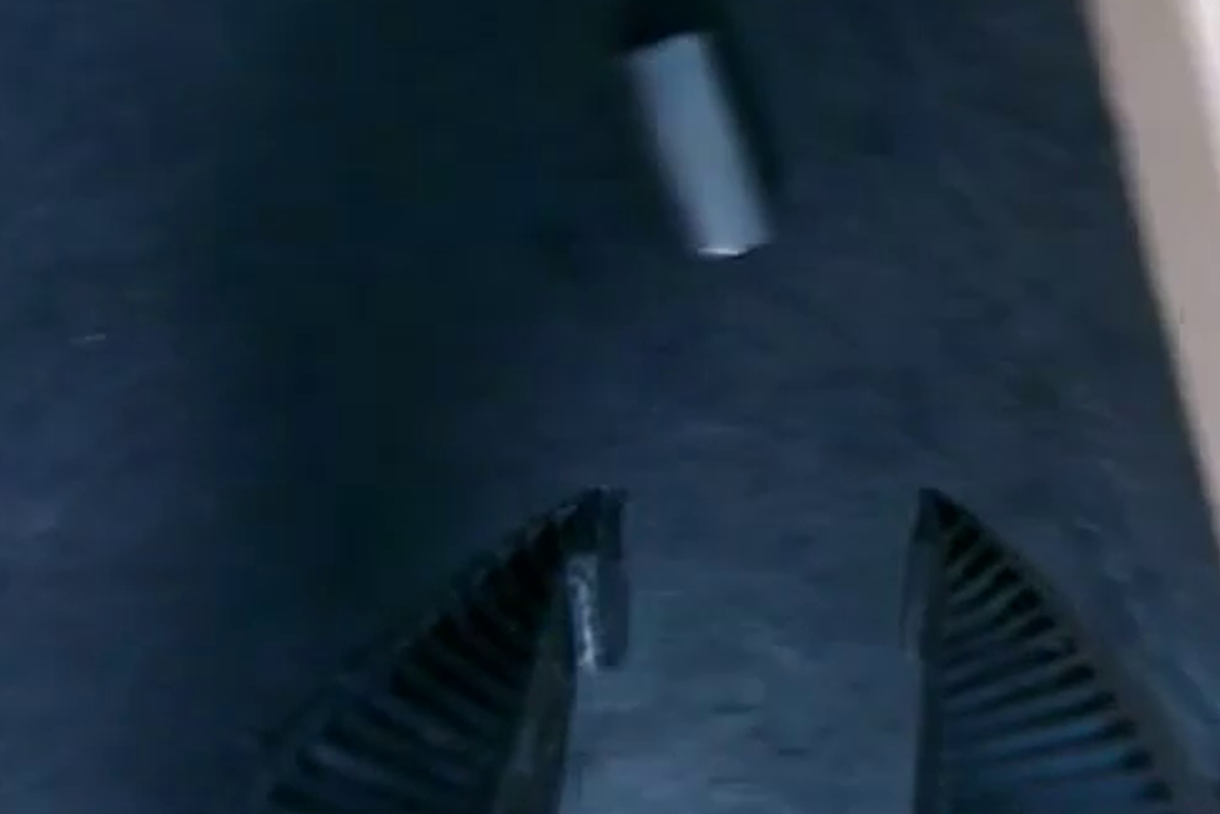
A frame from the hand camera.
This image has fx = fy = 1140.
Prompt: Tell me the actual length of the short grey cylindrical sleeve at (694, 131). Report lengths in m. A rough figure will do.
Response: about 0.04 m

Prompt: the short grey cylindrical sleeve at (694, 131) broader than 0.03 m
Response: no

Prompt: Tell me how far into the scene the short grey cylindrical sleeve at (694, 131) sits, measured from the camera. Report lengths in m. A rough figure will do.
Response: about 0.19 m

